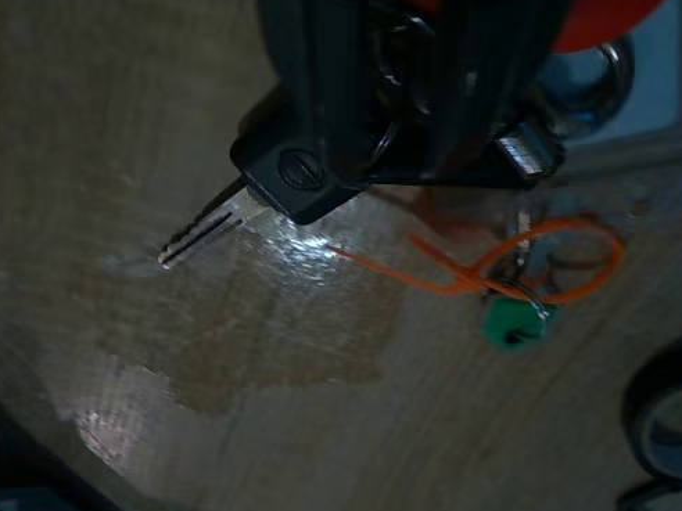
**Estimate the camera's range to the spot at (29, 133). In cm, please. Tell me briefly.**
Relative to the camera, the spot at (29, 133) sits at a depth of 14.8 centimeters.

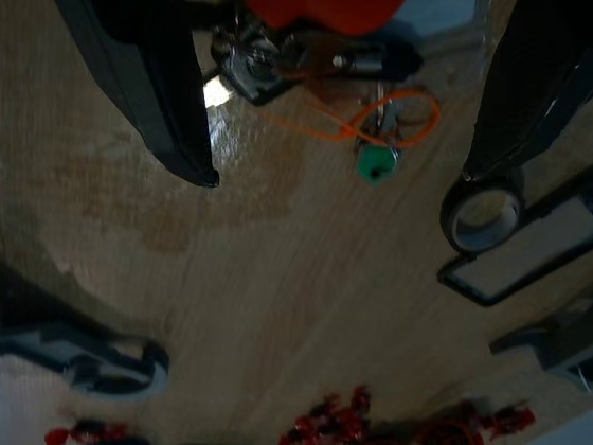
**Estimate the camera's range to the spot at (482, 377). In cm, please. Tell me briefly.**
Relative to the camera, the spot at (482, 377) sits at a depth of 40.3 centimeters.

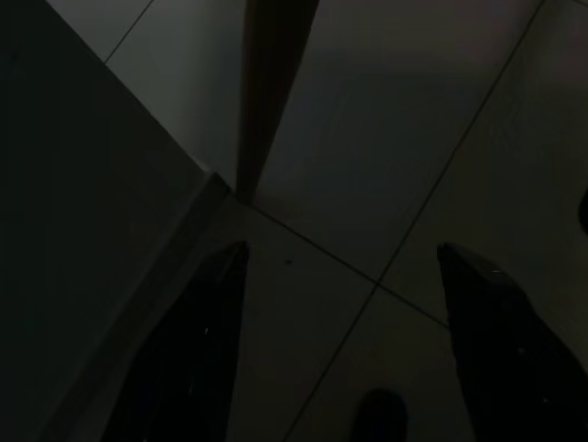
**Estimate the camera's range to the spot at (263, 263). In cm, please. Tell me briefly.**
Relative to the camera, the spot at (263, 263) sits at a depth of 70.2 centimeters.

